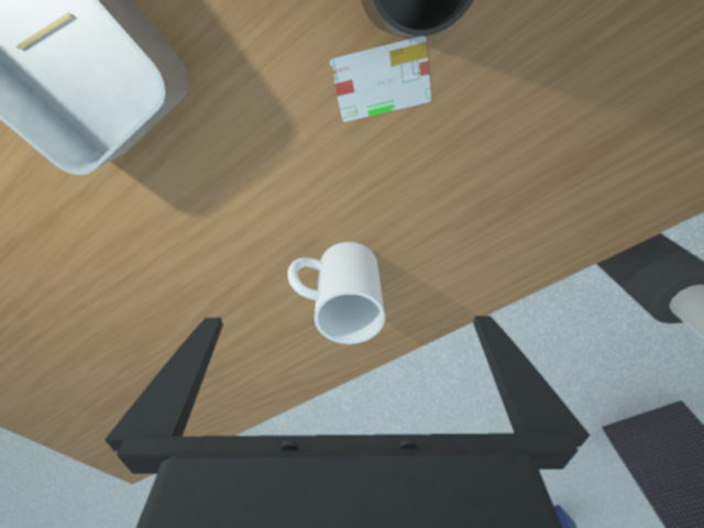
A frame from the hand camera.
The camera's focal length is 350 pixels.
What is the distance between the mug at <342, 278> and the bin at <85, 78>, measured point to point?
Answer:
29.7 cm
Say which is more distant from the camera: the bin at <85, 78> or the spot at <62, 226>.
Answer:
The spot at <62, 226>
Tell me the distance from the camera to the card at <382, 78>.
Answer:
32.2 cm
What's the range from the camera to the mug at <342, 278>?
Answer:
35.8 cm
